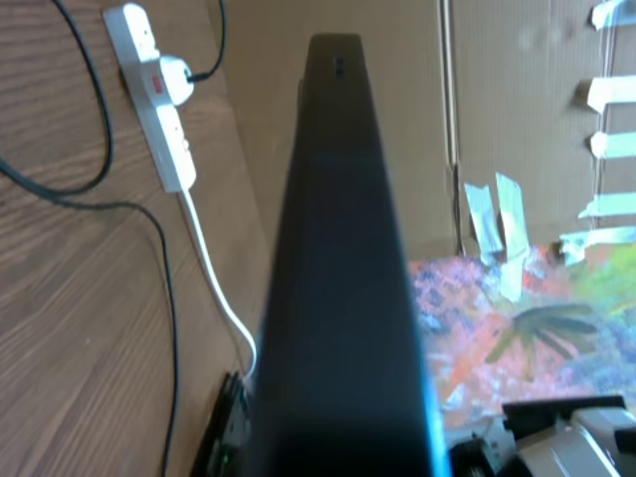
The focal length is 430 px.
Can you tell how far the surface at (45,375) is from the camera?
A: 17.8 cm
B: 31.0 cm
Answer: B
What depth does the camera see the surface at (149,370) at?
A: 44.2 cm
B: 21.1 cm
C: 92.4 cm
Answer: A
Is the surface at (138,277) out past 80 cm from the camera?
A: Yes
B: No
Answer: B
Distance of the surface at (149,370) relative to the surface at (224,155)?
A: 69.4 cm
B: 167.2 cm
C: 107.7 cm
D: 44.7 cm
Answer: D
